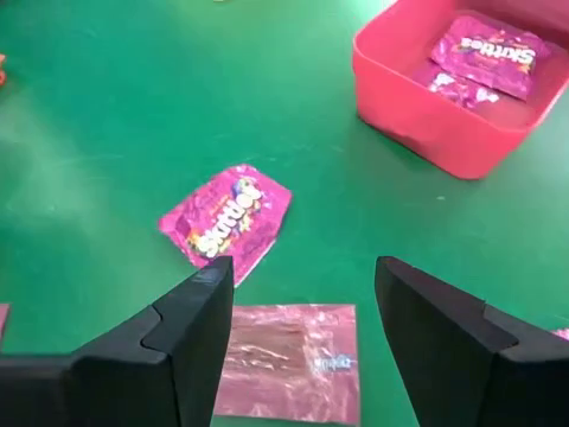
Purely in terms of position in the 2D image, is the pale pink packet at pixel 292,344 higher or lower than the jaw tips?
Lower.

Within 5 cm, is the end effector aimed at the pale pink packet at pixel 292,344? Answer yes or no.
No.

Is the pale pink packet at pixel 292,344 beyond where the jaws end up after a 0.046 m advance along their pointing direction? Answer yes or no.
Yes.

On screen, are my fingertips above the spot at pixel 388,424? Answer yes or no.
Yes.

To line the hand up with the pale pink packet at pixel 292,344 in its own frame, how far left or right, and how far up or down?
0.3 cm left, 9.6 cm down.

